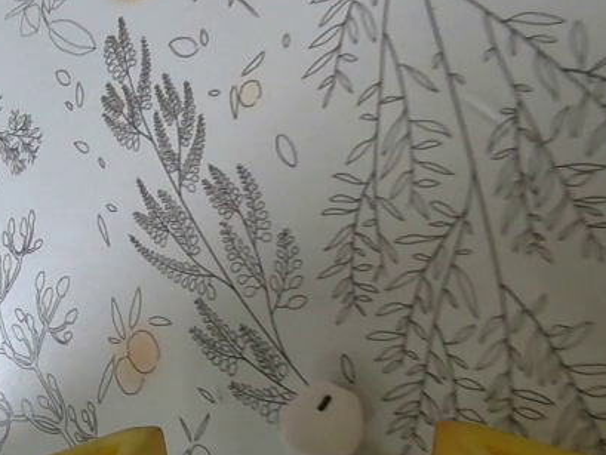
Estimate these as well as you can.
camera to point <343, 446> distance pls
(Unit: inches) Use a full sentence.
In camera coordinates, point <343, 446> has a depth of 4.5 in.
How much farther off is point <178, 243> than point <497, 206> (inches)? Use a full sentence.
Relative to the camera, point <178, 243> is deeper than point <497, 206> by 1.3 in.
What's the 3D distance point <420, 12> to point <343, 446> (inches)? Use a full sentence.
Point <420, 12> and point <343, 446> are 3.4 in apart.
